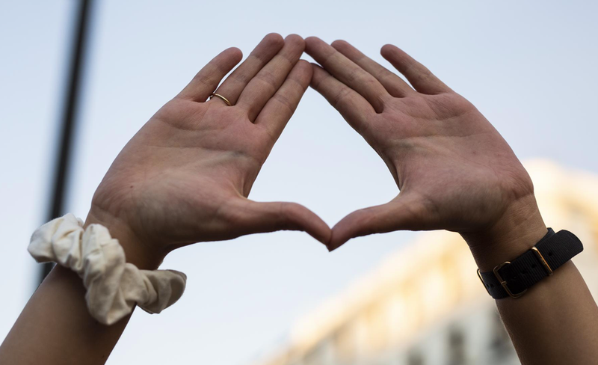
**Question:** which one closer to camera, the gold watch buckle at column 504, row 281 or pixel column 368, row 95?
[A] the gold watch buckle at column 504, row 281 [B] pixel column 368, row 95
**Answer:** [A] the gold watch buckle at column 504, row 281

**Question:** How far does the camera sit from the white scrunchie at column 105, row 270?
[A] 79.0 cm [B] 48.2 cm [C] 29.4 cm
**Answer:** [B] 48.2 cm

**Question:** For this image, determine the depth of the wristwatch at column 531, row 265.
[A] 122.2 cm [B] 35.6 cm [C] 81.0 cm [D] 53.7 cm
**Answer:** [D] 53.7 cm

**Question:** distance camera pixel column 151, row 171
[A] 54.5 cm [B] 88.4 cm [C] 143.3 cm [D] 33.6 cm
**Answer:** [A] 54.5 cm

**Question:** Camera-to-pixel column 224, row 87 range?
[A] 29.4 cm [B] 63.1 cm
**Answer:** [B] 63.1 cm

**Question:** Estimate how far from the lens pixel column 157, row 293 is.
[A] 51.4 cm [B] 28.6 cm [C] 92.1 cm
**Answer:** [A] 51.4 cm

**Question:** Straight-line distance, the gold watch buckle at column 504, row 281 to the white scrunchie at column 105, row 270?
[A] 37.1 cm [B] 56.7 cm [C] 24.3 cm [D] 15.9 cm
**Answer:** [C] 24.3 cm

